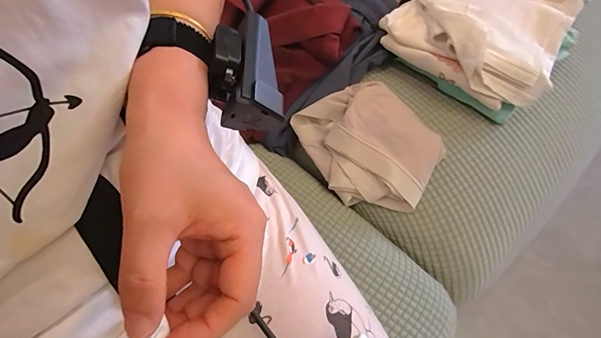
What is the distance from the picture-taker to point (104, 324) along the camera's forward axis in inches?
9.28

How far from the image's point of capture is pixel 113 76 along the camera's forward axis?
185mm

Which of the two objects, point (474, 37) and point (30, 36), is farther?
point (474, 37)

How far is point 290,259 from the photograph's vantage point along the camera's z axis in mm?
285

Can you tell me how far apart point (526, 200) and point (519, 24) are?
20.4 centimetres

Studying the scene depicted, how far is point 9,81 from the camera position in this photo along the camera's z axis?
0.159 metres

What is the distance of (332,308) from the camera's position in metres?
0.274

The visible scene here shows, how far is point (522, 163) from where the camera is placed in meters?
0.416

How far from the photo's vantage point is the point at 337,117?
0.430 metres

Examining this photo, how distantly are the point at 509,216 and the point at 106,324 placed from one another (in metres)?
0.413

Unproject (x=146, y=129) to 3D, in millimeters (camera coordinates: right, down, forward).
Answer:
(-76, -19, 170)

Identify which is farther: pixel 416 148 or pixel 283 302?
pixel 416 148

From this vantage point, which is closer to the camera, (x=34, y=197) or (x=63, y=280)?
(x=34, y=197)

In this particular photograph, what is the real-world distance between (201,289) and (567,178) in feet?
1.603

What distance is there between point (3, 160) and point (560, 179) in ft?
1.826

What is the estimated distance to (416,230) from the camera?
399 millimetres

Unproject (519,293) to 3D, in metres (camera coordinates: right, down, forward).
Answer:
(0.505, 0.286, 0.794)

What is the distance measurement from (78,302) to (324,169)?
28.1 centimetres

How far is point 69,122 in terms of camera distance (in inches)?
7.28

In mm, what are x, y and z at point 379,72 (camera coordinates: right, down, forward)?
(105, -128, 458)

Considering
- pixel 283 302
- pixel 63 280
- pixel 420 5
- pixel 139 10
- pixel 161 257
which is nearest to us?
pixel 161 257

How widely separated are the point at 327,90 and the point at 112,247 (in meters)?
0.292

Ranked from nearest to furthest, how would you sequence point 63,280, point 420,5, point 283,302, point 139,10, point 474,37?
point 139,10
point 63,280
point 283,302
point 474,37
point 420,5
